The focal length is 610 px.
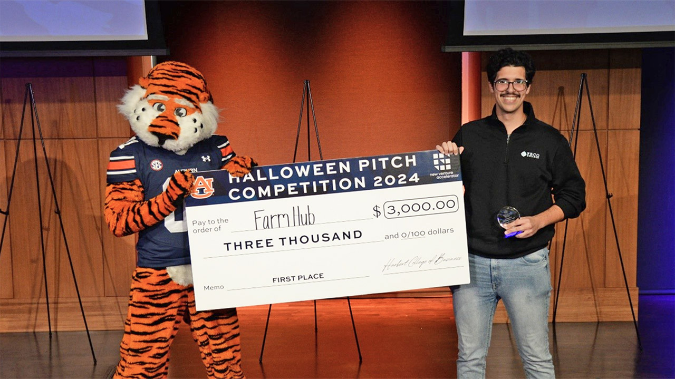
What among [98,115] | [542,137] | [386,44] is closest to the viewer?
[542,137]

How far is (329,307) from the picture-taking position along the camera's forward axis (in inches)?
187

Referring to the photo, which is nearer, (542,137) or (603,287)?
(542,137)

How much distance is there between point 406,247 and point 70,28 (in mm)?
2668

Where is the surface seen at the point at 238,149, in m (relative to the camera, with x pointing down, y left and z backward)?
(-0.32, 0.80, -4.96)

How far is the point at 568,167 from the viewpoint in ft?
7.69

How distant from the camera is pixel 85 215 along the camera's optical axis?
13.8ft

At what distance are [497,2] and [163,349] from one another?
2.90 m

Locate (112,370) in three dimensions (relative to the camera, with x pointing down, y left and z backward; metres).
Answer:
(1.03, 1.28, -3.51)

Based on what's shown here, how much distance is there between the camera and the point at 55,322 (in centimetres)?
427

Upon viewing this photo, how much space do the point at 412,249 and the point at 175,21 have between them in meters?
3.24

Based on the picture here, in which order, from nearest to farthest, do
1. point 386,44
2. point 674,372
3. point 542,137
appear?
1. point 542,137
2. point 674,372
3. point 386,44

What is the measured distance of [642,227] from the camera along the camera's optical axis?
4973 millimetres

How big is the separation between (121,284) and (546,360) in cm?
302

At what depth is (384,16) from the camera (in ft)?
16.1

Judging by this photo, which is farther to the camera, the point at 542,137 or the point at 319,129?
the point at 319,129

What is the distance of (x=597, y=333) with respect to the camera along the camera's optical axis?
406cm

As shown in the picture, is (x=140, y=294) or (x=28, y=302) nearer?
(x=140, y=294)

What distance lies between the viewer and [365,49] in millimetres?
4922

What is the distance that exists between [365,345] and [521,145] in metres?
1.99

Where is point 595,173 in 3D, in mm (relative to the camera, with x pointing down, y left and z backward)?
(-113, -1779, -4246)

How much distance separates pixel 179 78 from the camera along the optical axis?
2.46 meters

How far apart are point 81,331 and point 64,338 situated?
0.54ft
